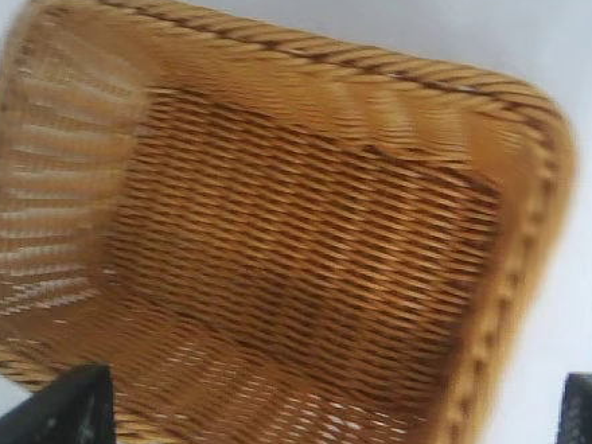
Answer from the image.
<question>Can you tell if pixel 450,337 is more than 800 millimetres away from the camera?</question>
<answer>Nope.</answer>
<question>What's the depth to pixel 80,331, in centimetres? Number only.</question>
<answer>37.0</answer>
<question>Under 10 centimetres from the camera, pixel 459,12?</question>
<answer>Nope.</answer>
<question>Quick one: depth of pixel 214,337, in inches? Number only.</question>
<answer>14.8</answer>
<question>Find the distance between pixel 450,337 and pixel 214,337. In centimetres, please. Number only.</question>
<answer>12.7</answer>
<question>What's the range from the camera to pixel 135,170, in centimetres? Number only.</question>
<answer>40.8</answer>
